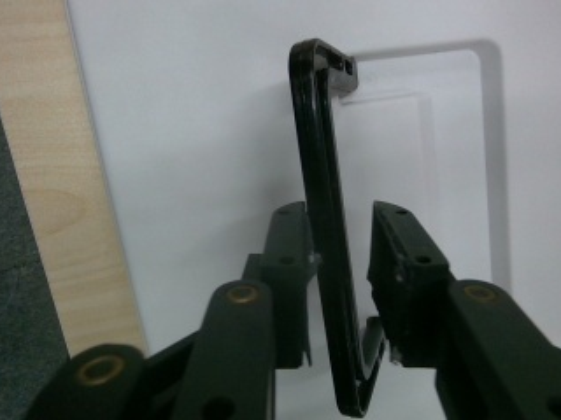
> I'd like the distance from the camera to the surface at (519, 293). Use centimeters. Number only.
15.4
> I'd like the distance from the camera to the surface at (195, 298). Use centimeters. Number only.
14.3
> I'd like the distance from the camera to the surface at (370, 53). Use centimeters. Number only.
13.2
> I'd like the distance from the camera to the surface at (458, 44). Use centimeters. Number only.
13.2
> I'd like the distance from the camera to the surface at (398, 142). Use centimeters. Number only.
13.9
> I'd like the distance from the camera to the surface at (333, 279). Use centimeters. Number only.
8.3
